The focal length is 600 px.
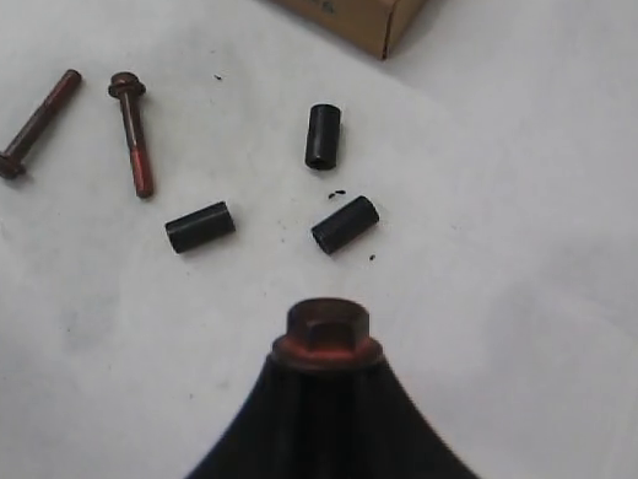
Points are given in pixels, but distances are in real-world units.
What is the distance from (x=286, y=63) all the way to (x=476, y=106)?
119 mm

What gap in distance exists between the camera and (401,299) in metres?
0.326

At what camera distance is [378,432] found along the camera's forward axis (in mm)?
82

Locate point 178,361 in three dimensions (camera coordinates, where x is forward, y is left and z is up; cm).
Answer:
(31.6, 7.3, -6.3)

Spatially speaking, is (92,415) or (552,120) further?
(552,120)

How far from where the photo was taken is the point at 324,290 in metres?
0.327

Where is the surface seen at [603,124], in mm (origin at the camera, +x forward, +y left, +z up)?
(358, -170, 69)

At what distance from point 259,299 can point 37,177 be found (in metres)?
0.146

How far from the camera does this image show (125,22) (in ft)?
1.222

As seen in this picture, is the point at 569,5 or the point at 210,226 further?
the point at 569,5

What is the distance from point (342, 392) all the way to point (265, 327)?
229 millimetres

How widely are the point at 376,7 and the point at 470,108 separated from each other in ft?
0.278

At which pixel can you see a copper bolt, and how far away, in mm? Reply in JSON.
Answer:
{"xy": [326, 335], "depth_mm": 105}

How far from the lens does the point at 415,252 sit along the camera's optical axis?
334mm

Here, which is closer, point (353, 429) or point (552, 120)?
point (353, 429)

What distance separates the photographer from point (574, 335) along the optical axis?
32.2cm

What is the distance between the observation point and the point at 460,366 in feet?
1.038

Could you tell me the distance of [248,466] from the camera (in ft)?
0.243
